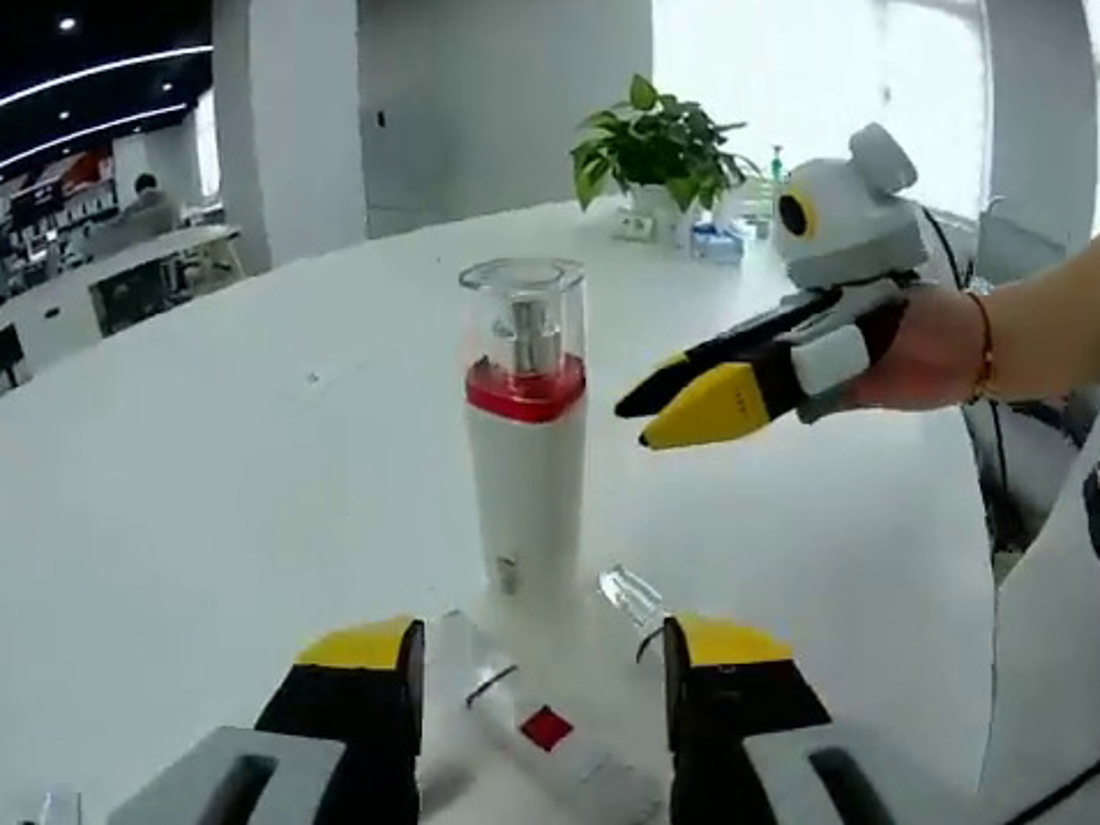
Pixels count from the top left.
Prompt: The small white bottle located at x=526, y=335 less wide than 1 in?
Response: no

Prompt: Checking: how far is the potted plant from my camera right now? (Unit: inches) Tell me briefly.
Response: 35.3 in.

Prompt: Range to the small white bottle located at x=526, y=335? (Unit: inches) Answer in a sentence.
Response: It's 6.4 in away.

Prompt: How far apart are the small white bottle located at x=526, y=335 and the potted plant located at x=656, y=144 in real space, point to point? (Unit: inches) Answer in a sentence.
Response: They're about 36.5 in apart.

